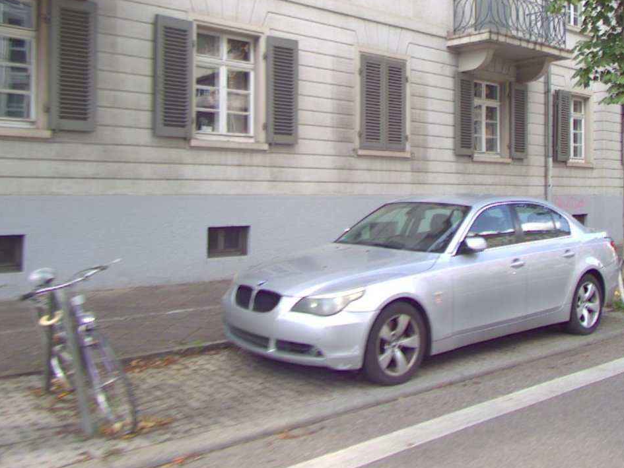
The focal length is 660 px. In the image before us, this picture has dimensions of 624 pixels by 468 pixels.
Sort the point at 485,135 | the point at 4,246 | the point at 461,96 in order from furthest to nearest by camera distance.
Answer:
the point at 485,135 → the point at 461,96 → the point at 4,246

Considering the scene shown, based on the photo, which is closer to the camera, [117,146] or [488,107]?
[117,146]

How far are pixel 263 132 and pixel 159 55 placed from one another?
6.74ft

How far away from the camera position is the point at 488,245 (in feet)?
21.8

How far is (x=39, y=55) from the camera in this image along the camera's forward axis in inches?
329

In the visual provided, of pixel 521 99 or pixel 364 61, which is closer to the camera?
pixel 364 61

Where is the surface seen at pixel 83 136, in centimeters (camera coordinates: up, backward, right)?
(126, -875, -302)

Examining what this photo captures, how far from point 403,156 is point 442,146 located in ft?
4.00

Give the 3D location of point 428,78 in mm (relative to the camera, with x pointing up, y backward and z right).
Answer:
(2989, -12791, 2317)

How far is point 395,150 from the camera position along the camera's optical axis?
1225 cm

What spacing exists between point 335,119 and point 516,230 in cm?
483

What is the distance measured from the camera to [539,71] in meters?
14.1

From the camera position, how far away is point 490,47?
1267 cm

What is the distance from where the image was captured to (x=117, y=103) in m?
8.98

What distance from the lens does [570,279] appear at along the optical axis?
22.2ft

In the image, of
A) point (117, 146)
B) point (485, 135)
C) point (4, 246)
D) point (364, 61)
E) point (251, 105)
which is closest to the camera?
point (4, 246)

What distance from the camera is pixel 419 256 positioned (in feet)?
18.4

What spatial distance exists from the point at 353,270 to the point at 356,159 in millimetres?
6587

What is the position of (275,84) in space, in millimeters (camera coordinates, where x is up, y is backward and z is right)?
(2313, -10404, -574)

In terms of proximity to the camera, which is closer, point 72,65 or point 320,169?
point 72,65

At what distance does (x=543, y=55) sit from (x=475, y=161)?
9.12 ft

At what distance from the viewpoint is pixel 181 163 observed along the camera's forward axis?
31.6ft

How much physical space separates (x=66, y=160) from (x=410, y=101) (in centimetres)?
654
